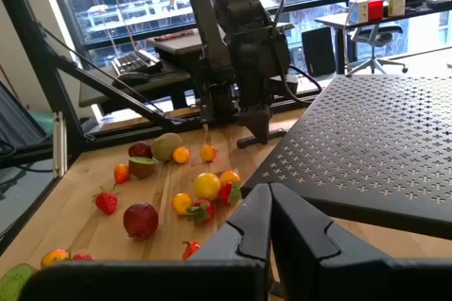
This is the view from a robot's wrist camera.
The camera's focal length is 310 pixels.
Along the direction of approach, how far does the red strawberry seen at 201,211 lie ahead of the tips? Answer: Roughly 265mm
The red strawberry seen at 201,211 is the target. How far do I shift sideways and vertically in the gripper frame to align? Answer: Left: 71mm; down: 180mm
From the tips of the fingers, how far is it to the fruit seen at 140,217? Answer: Roughly 342mm
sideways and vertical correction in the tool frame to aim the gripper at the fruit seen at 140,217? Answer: Left: 151mm; down: 180mm
